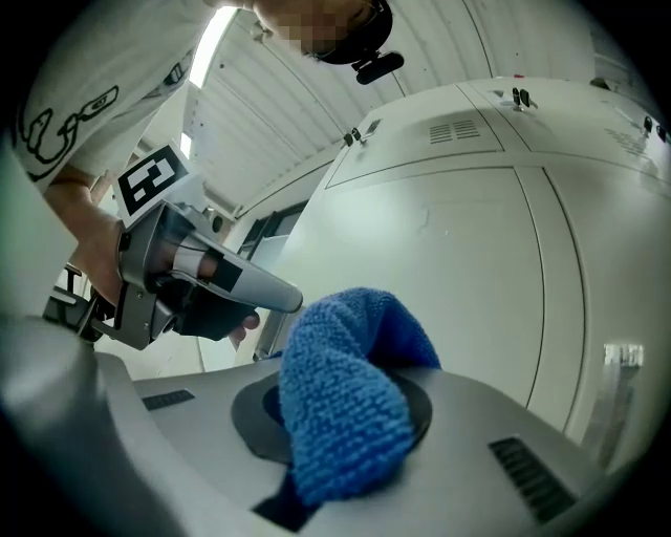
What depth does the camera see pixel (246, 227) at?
Pixel (246, 227) sits about 345.3 centimetres away.
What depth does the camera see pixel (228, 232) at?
Pixel (228, 232) sits about 371.4 centimetres away.
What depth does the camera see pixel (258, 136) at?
Pixel (258, 136) sits about 164.9 centimetres away.
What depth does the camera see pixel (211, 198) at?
Pixel (211, 198) sits about 313.3 centimetres away.
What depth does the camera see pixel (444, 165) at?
Pixel (444, 165) sits about 13.3 centimetres away.
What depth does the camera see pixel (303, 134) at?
Pixel (303, 134) sits about 154.3 centimetres away.
